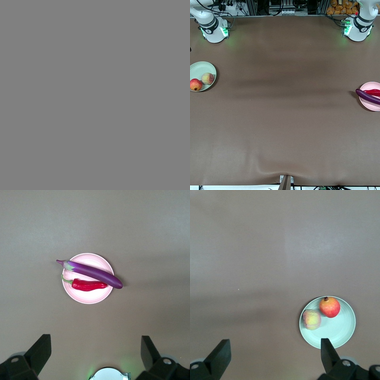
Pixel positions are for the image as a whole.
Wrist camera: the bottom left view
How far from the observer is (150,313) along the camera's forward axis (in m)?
0.628

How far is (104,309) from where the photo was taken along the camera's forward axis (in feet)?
2.100

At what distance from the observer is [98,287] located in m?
0.585

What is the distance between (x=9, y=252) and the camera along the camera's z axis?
0.609 metres

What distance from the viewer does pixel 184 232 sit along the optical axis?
21.25 inches

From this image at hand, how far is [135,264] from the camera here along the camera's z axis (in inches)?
22.97

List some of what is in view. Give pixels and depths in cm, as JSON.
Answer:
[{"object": "pink plate", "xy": [89, 298], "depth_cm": 61.8}]

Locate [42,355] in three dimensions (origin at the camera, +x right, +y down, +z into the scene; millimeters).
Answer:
(-45, 60, 133)

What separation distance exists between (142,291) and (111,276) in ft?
0.501

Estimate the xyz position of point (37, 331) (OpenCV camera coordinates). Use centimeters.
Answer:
(-25.2, 20.3, 68.9)

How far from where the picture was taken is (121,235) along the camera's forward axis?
1.839 feet

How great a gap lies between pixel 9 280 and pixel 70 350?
395 mm

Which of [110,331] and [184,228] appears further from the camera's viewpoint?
[110,331]

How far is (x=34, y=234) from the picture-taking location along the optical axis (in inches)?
22.98

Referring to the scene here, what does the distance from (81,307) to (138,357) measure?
13.97 inches

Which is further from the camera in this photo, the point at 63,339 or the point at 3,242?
the point at 63,339

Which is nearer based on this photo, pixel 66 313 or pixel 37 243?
pixel 37 243

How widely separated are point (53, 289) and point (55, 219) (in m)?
0.266
